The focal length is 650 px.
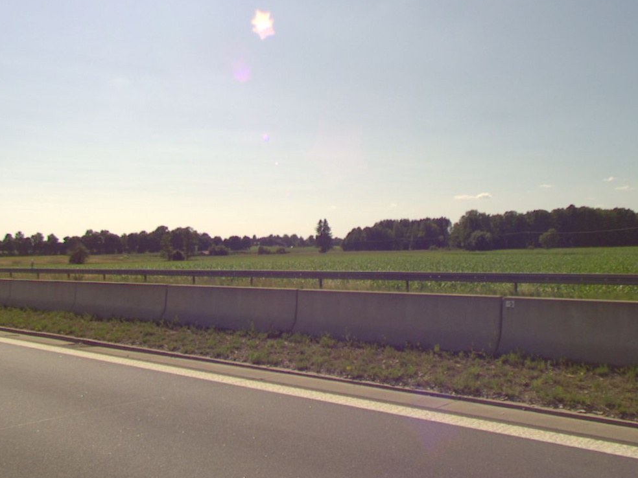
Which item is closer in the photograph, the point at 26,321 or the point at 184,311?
the point at 184,311

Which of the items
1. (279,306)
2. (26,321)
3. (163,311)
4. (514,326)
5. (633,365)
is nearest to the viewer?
(633,365)

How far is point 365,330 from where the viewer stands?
31.1ft

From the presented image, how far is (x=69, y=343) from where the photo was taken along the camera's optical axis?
1215 cm

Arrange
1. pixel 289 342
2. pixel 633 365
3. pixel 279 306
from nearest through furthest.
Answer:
pixel 633 365 → pixel 289 342 → pixel 279 306

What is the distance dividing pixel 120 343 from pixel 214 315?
171 centimetres

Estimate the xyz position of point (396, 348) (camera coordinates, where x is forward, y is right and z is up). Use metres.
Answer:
(8.81, 1.05, -1.45)

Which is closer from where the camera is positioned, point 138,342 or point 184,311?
point 138,342

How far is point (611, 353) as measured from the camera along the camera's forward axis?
7.23 meters

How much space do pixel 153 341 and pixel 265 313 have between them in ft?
6.81

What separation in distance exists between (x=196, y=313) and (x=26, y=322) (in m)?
4.96

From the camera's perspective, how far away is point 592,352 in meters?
7.37

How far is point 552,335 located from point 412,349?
1811 millimetres

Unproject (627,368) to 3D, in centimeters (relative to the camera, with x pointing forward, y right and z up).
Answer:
(703, 333, -137)

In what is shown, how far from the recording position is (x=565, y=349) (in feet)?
24.9

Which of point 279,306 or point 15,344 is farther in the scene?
point 15,344

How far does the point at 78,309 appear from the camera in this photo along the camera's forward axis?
48.1 ft

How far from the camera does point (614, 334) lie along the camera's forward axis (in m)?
7.29

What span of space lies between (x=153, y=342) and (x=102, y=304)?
357 centimetres

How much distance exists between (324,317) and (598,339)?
4056 millimetres

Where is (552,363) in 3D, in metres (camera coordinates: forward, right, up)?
(7.46, 2.68, -1.39)

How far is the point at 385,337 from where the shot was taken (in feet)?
30.1

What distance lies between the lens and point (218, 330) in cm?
1132
